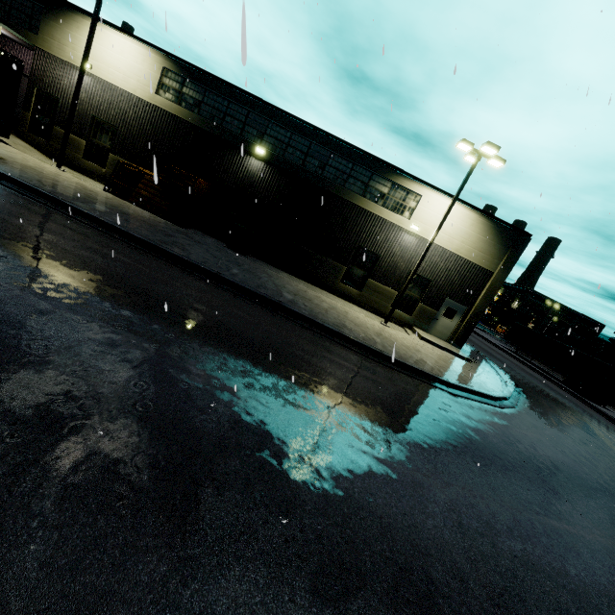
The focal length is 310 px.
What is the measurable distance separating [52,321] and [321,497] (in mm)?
4873

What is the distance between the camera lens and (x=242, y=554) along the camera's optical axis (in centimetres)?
297

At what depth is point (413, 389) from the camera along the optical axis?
9.81 meters

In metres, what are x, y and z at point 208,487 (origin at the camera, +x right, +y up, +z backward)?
(-1.11, -2.02, -3.44)

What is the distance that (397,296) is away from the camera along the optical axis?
19078 millimetres

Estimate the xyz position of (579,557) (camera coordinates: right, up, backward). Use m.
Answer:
(4.89, -4.50, -5.52)

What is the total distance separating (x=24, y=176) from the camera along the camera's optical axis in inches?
441

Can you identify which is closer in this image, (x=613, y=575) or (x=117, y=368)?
(x=117, y=368)

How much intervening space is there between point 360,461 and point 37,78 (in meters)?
25.6

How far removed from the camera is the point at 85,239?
28.9ft

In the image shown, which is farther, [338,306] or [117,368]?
[338,306]

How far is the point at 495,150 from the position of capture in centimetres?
1420

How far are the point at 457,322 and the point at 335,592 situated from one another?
61.1 ft

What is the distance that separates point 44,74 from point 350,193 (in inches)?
728

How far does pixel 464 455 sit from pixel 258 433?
529 centimetres

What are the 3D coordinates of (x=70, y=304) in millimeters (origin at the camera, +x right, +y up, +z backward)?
(-4264, 61, -5535)

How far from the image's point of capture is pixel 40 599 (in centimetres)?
212

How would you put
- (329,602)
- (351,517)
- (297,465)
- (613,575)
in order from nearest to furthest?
(329,602), (351,517), (297,465), (613,575)

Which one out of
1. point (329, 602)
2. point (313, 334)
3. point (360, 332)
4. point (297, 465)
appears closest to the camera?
point (329, 602)

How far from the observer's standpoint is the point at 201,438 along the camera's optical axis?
404 cm

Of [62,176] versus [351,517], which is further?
[62,176]

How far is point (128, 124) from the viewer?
17656 mm

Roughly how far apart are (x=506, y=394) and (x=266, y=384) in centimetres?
1314
